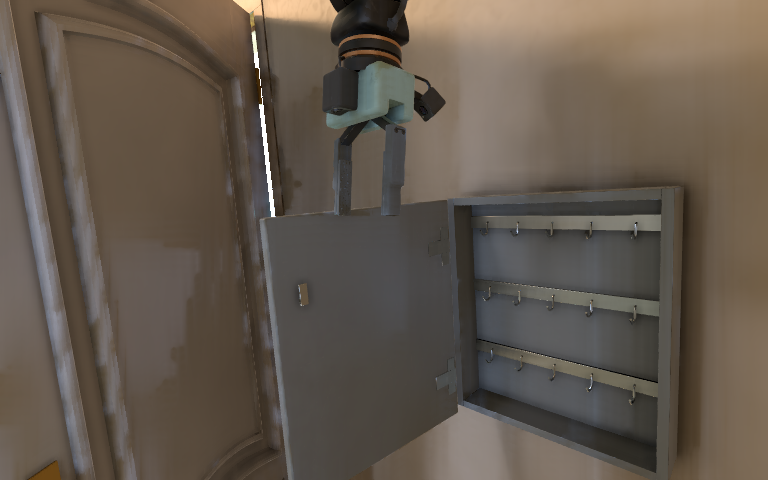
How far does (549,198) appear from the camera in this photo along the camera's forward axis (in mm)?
518

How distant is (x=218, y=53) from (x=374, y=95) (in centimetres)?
77.1

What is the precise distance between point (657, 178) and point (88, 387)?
85.9cm

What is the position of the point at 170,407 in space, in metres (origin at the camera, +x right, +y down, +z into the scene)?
(-0.407, 0.319, 0.736)

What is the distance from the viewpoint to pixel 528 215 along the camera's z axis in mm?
597

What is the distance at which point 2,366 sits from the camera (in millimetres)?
470

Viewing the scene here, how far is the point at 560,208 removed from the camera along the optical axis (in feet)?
1.845

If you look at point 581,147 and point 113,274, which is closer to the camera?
point 581,147

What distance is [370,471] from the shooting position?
3.283 feet

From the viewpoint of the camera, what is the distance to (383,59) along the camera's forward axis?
1.168 ft

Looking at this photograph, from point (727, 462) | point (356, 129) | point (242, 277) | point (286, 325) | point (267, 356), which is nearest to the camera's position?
point (356, 129)

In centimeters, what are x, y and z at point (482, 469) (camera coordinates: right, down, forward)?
(19.1, 44.5, 74.9)

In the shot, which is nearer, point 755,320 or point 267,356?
point 755,320

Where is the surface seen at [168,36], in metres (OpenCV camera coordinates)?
(-0.438, -0.414, 0.785)

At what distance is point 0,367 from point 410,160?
673mm

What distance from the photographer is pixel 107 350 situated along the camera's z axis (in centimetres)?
60.7

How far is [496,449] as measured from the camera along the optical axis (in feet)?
2.362

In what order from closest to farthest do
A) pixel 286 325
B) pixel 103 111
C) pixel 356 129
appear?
pixel 356 129 < pixel 286 325 < pixel 103 111

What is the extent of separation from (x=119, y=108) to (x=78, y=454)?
53.8cm

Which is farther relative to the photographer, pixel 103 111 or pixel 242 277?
pixel 242 277

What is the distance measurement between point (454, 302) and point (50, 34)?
0.718m

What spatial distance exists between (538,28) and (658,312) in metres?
0.427

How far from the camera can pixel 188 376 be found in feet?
2.581
